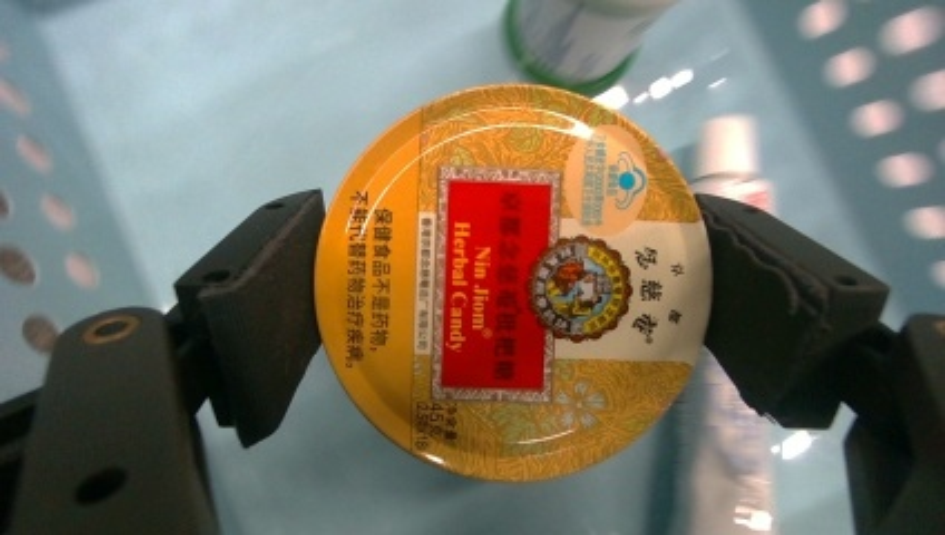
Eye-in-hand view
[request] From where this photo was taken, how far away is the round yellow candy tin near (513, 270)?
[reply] 0.077 meters.
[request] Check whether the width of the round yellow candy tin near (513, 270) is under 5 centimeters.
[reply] Nope.
